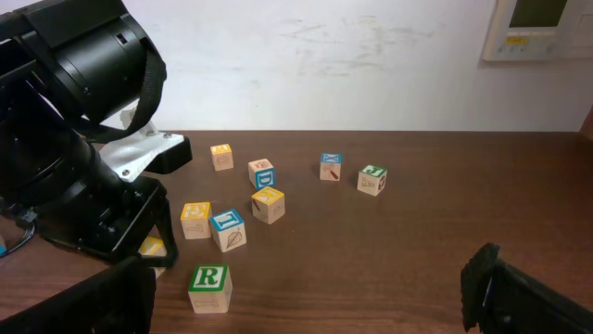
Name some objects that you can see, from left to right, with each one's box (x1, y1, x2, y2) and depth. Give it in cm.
1. wooden letter block: [181, 202, 212, 239], 33.9 cm
2. wooden letter block: [188, 264, 233, 314], 25.6 cm
3. wooden letter block: [210, 209, 246, 252], 32.1 cm
4. wooden letter block: [210, 144, 233, 171], 47.9 cm
5. wooden letter block: [248, 159, 276, 190], 42.8 cm
6. wooden letter block: [252, 186, 285, 225], 35.9 cm
7. wooden letter block: [320, 153, 342, 181], 45.2 cm
8. wooden letter block: [358, 164, 387, 196], 41.4 cm

